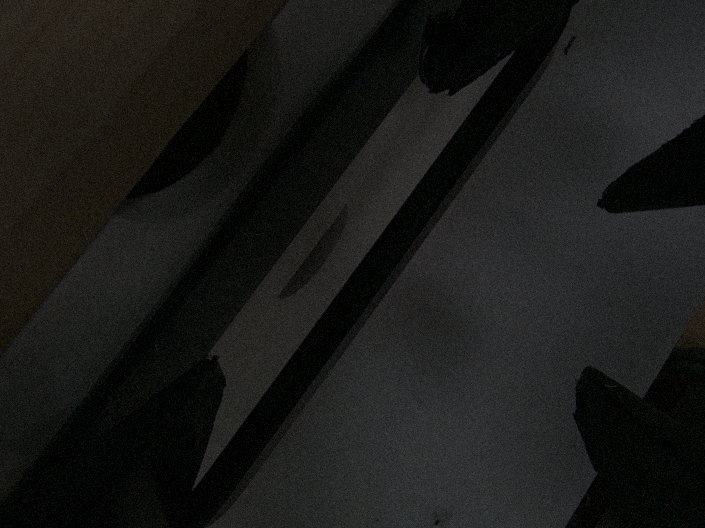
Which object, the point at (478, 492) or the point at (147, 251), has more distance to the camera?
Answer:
The point at (478, 492).
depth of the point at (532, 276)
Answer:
25cm.
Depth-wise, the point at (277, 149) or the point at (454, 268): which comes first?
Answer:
The point at (277, 149).
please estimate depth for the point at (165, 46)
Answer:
6cm.
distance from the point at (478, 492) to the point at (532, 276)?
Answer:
12cm.
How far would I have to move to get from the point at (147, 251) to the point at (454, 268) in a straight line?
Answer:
21cm.
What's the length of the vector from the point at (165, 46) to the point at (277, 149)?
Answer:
4cm.
